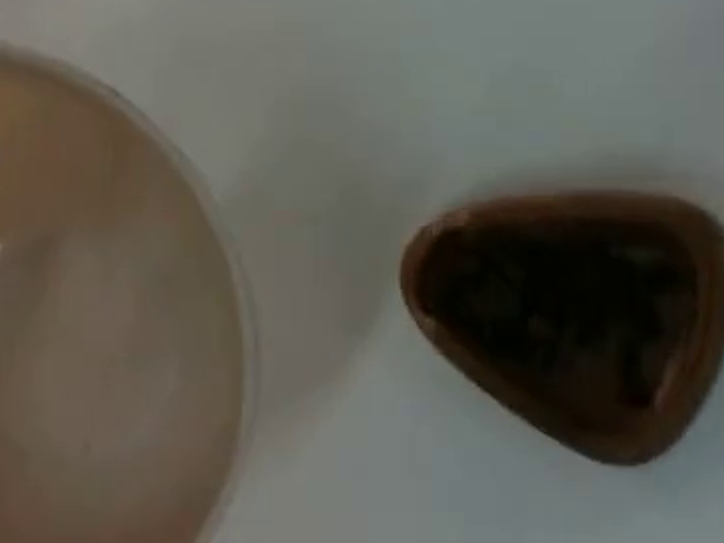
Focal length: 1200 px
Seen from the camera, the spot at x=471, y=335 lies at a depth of 13.8 in.
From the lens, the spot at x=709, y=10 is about 13.8 in away.
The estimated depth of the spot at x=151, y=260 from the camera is 15.2 in.
